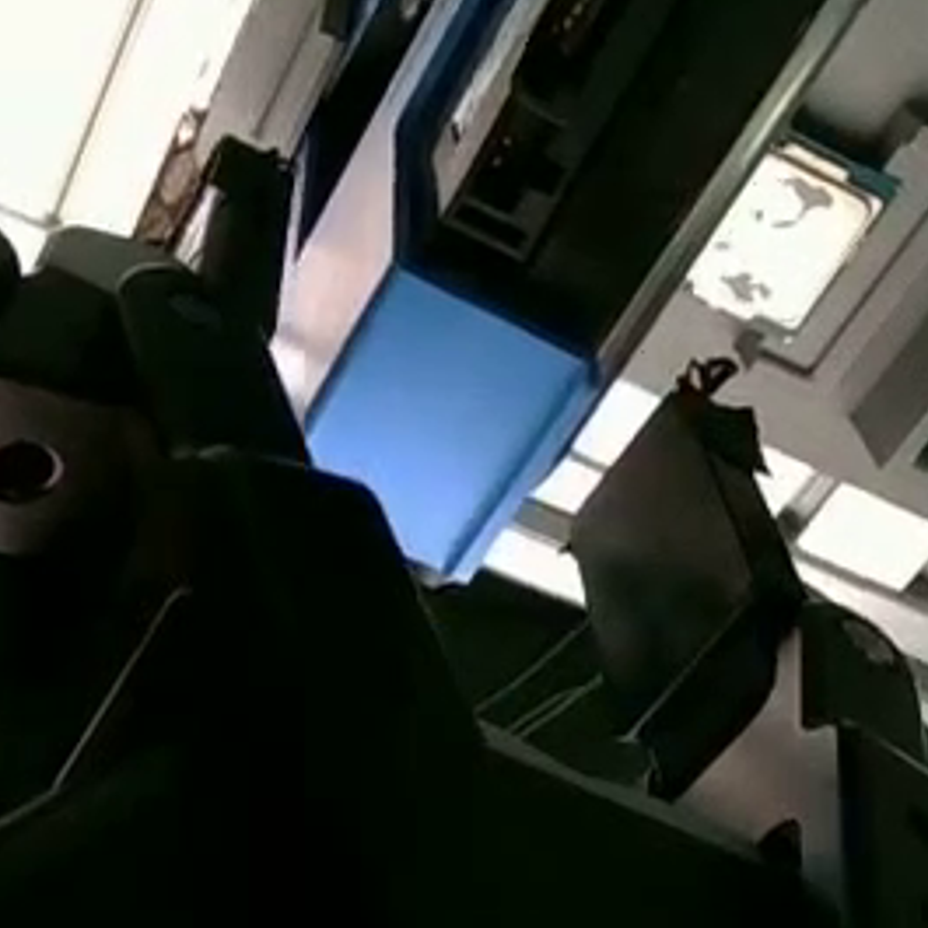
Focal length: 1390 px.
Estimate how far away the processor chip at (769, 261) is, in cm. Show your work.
Real size ≈ 3.4 cm
Endpoints: (733, 317), (834, 165)
Size in the image = √((834 − 733)² + (317 − 165)²) = 182 px
Distance from the camera = focal length × real size / size in the image = 1390 × 3.4 / 182 = 26.0 cm
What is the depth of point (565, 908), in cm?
7.1
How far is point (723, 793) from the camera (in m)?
0.12
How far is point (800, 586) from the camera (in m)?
0.13
